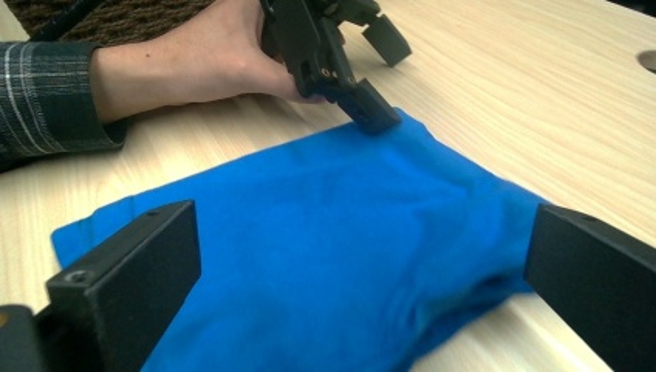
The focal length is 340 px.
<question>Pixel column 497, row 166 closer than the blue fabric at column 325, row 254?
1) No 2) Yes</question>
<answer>1</answer>
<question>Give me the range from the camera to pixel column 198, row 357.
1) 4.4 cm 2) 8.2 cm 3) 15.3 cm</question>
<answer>3</answer>
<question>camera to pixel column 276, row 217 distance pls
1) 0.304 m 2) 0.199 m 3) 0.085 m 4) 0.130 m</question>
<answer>2</answer>
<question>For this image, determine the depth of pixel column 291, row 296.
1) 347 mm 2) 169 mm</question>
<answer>2</answer>
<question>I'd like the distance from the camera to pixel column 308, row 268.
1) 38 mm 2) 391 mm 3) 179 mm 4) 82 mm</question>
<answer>3</answer>
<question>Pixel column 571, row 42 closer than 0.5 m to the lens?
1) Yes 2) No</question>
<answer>1</answer>
